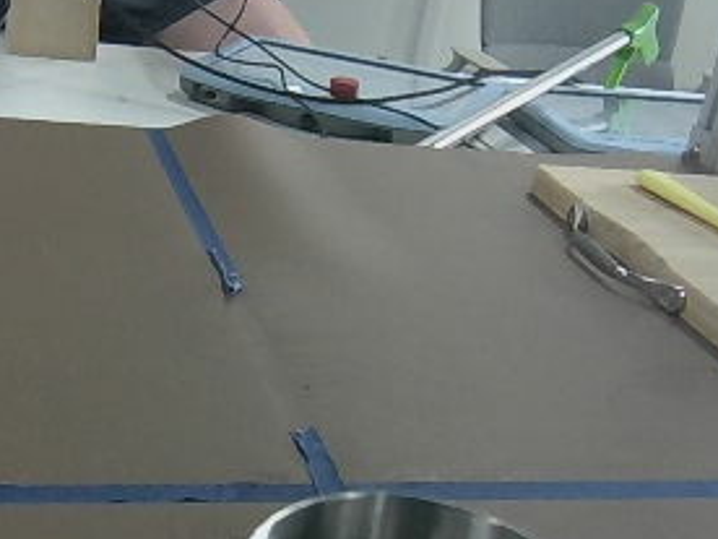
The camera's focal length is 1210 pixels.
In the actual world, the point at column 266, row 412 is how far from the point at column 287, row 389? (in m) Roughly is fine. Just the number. 0.02
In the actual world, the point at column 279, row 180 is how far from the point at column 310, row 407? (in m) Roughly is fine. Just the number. 0.27
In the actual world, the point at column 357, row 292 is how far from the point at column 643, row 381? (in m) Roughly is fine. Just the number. 0.13
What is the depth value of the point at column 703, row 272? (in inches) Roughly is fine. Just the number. 24
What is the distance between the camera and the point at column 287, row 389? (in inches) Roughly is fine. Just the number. 18
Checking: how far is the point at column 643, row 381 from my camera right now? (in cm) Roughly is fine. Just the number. 51
